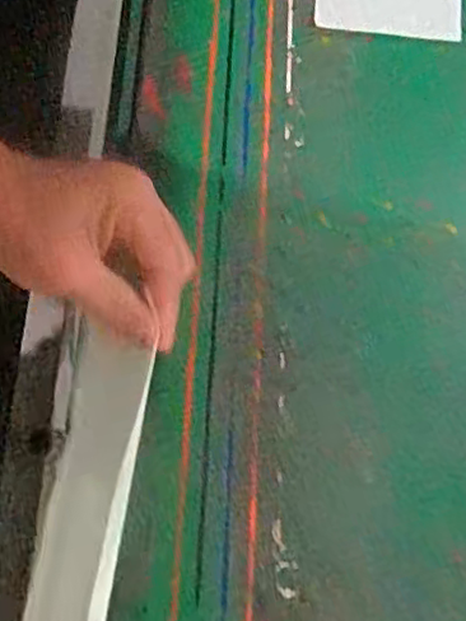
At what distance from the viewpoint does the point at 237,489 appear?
500 mm

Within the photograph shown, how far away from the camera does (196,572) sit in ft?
1.612

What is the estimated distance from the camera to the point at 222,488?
500 millimetres

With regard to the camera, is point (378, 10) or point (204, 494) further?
point (378, 10)

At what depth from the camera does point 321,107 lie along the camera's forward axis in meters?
0.560

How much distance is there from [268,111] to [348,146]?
0.069 meters

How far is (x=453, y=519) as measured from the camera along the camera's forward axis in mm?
519

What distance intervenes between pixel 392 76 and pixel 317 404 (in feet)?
0.878

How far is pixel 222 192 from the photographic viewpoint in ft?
1.780

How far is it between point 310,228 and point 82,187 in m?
0.217

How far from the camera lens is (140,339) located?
0.388 meters

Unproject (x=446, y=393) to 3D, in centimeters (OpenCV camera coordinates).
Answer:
(14.4, 5.1, 52.6)

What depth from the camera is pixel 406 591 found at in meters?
0.510

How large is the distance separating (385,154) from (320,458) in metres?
0.230

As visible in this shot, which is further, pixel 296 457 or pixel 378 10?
pixel 378 10

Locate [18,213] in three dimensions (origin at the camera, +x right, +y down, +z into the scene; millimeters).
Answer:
(-114, -52, 371)

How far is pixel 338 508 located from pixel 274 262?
0.544 ft

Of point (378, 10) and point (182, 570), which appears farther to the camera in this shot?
point (378, 10)

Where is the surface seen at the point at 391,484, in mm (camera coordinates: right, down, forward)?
(102, 108, 516)

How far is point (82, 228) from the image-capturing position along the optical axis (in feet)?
1.215

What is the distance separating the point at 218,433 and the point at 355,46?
326mm
